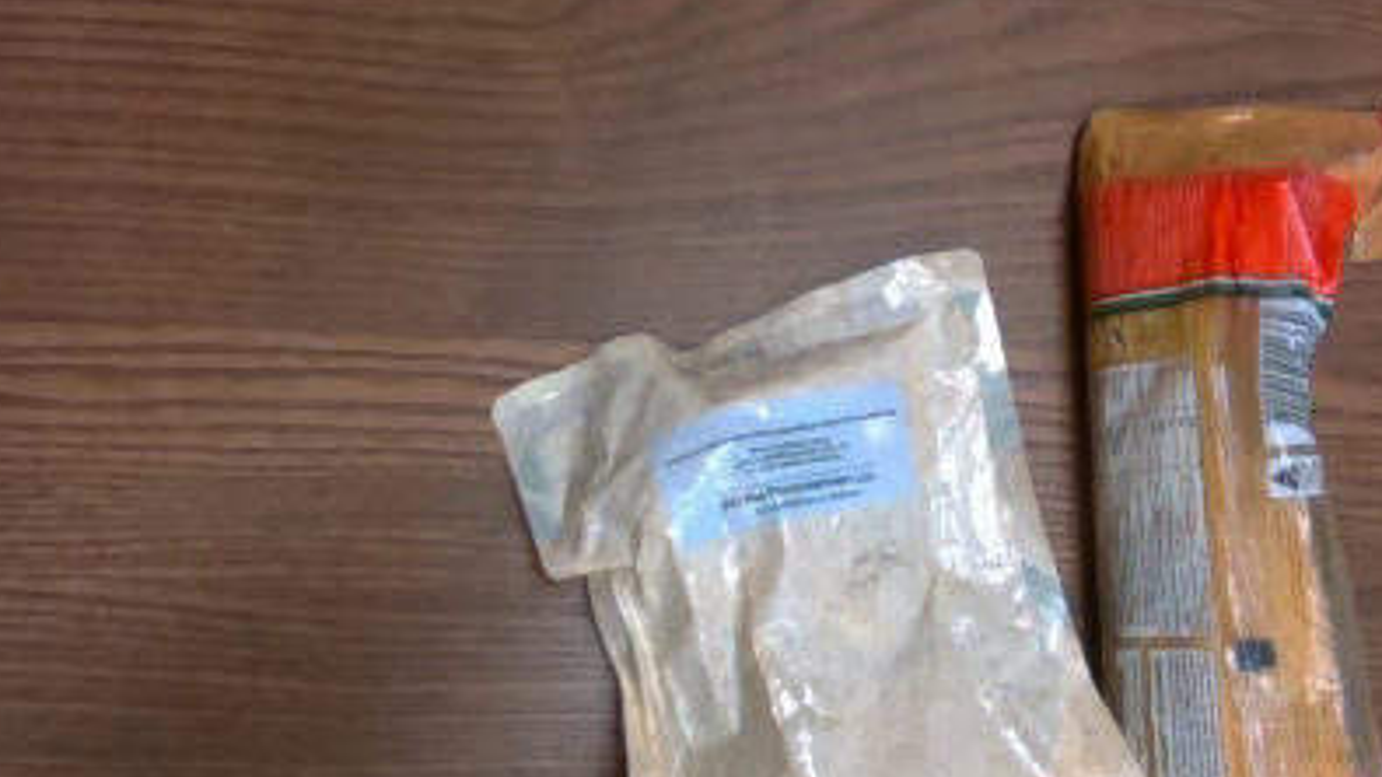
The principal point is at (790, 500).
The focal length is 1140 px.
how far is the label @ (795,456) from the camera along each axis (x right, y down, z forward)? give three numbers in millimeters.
[2, -12, 307]
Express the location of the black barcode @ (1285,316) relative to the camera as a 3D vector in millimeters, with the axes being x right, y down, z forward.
[136, -50, 309]
